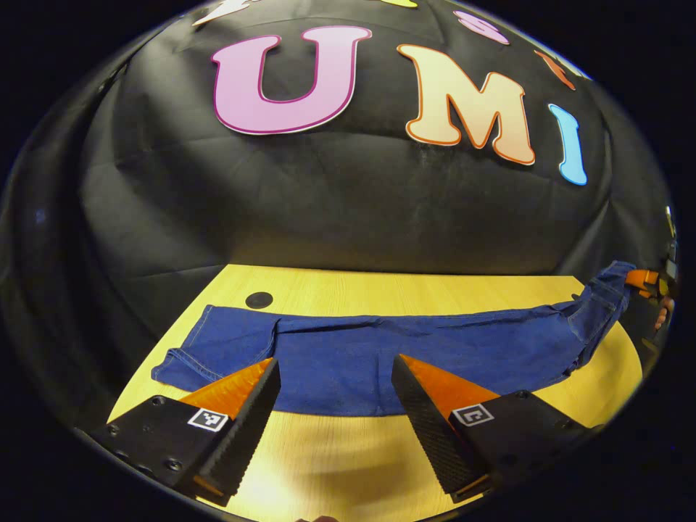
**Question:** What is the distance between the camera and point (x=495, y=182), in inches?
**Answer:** Roughly 15.3 in.

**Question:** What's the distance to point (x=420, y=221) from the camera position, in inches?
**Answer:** Roughly 17.7 in.

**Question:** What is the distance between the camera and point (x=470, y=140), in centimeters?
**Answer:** Roughly 34.1 cm.

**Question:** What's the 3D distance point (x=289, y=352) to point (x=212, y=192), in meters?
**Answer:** Roughly 0.378 m.

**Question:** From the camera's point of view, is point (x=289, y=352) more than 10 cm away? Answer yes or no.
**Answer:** Yes.

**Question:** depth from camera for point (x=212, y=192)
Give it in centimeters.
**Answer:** Roughly 39.7 cm.

